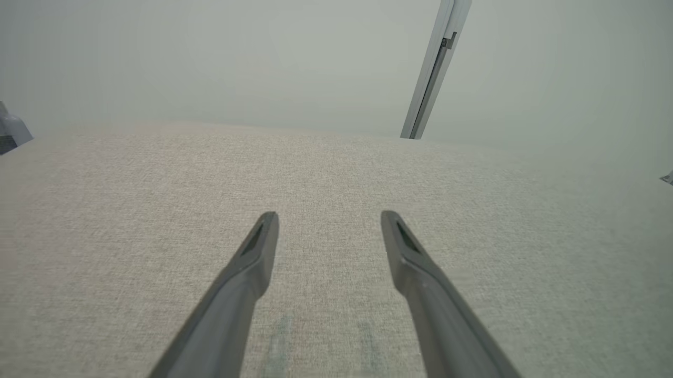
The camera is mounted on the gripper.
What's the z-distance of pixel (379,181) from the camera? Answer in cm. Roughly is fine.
about 27cm
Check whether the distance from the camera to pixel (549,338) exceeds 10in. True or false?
false
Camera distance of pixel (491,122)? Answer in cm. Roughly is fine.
about 70cm
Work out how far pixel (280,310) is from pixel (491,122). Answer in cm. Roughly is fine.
about 77cm
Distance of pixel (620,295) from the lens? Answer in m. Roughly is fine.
about 0.19m
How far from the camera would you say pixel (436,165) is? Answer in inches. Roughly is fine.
about 13in
